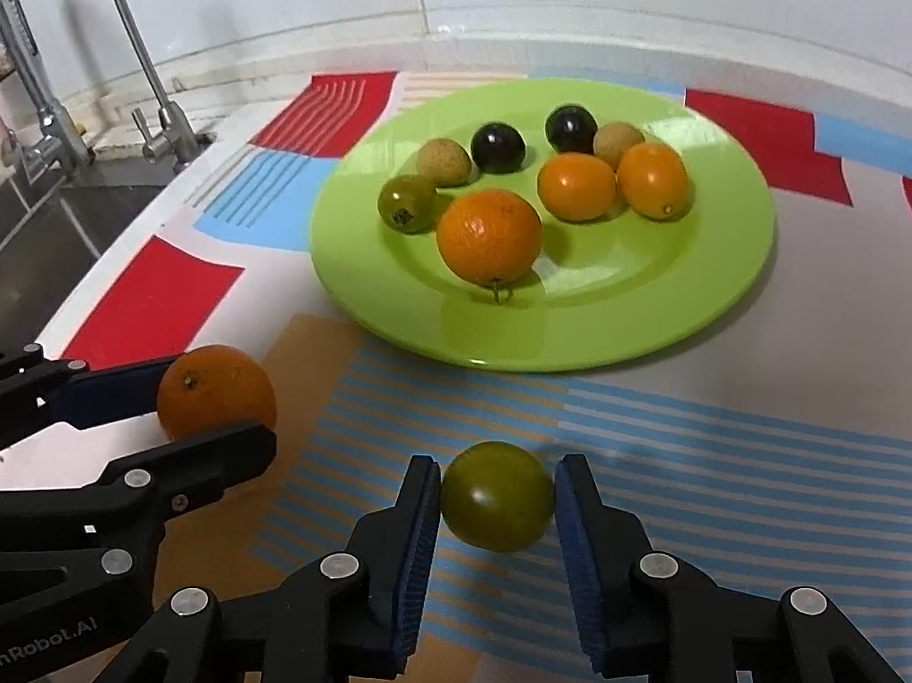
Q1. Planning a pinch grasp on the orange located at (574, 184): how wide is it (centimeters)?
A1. 3.5

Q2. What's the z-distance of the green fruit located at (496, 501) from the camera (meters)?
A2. 0.110

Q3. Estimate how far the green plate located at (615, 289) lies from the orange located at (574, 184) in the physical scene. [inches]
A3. 2.0

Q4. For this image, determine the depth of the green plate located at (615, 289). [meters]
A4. 0.195

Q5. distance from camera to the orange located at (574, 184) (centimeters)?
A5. 21.0

